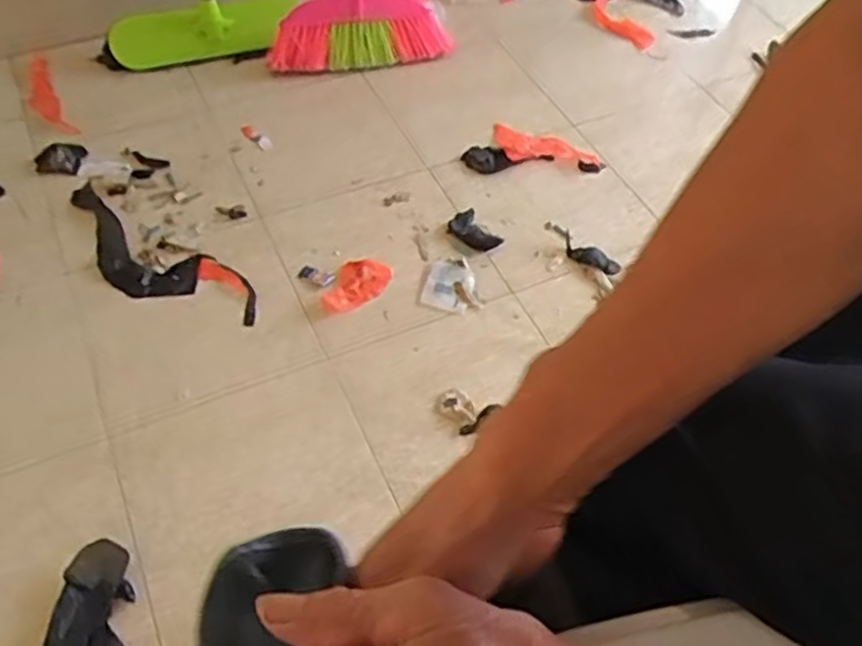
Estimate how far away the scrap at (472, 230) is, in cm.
116.8
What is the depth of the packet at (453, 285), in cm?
110.3
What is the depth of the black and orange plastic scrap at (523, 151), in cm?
129.5
